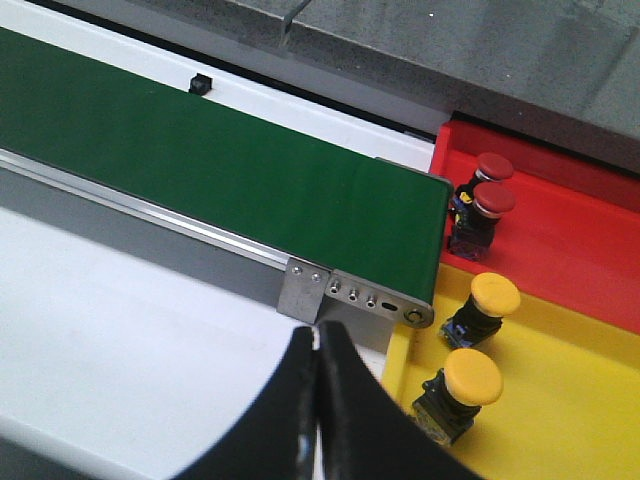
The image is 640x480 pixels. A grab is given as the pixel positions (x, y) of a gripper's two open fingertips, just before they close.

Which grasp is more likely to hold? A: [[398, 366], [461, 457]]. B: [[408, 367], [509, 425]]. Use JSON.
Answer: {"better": "B", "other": "slips"}

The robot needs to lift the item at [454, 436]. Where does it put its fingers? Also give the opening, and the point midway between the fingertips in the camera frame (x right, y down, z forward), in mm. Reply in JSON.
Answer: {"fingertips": [[421, 364], [495, 429]], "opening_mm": 60, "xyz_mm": [94, 112, 331]}

